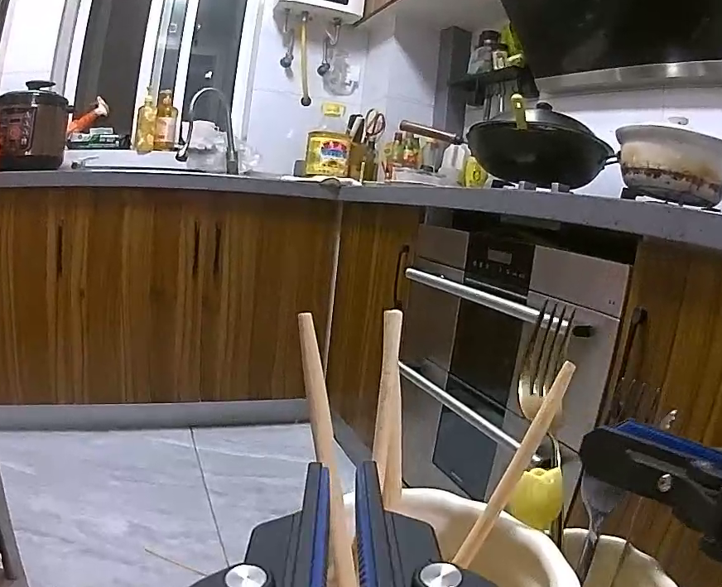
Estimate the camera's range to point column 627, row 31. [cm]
106.5 centimetres
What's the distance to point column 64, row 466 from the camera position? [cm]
116.7 centimetres
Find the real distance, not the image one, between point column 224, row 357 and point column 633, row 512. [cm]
123.3 centimetres
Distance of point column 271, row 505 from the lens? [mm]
1180 millimetres
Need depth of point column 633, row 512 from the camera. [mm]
574 millimetres
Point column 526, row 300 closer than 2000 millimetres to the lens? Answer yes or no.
yes
